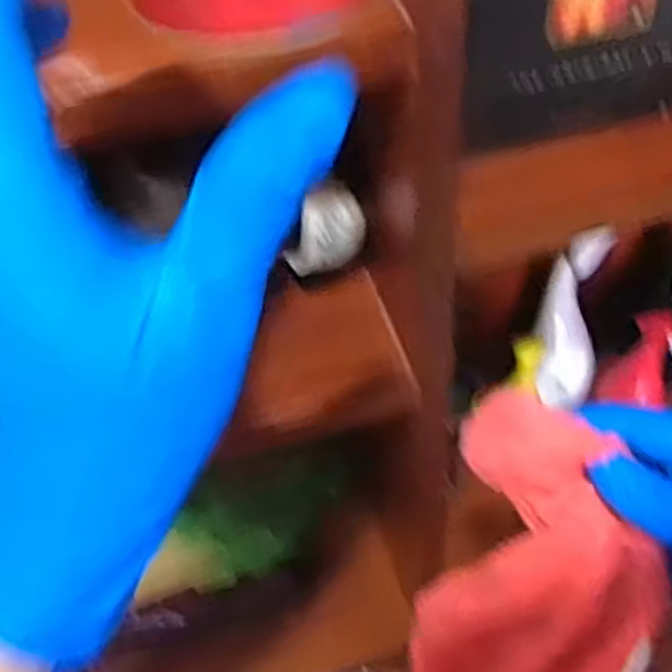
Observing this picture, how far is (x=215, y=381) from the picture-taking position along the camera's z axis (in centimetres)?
19.4

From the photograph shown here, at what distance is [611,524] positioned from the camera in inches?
11.80

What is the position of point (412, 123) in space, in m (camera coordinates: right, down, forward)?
(0.031, -0.082, 0.338)

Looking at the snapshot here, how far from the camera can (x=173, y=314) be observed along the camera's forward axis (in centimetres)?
17.9

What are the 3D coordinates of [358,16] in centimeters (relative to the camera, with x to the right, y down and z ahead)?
(0.9, -11.2, 31.3)

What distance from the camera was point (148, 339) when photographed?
0.585 feet

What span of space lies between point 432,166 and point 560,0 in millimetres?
95

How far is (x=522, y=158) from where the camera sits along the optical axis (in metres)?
0.705

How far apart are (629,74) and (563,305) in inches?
14.44

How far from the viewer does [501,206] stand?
732mm

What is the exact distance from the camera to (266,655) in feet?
3.629

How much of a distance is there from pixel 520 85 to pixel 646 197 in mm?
326

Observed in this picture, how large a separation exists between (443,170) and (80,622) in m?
0.221

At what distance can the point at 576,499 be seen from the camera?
296mm

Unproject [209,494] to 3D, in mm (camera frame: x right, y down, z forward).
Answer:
(-91, 116, 601)

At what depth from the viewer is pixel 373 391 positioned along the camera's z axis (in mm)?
458

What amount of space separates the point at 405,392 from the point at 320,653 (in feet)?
2.562

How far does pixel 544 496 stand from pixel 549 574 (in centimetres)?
3.3
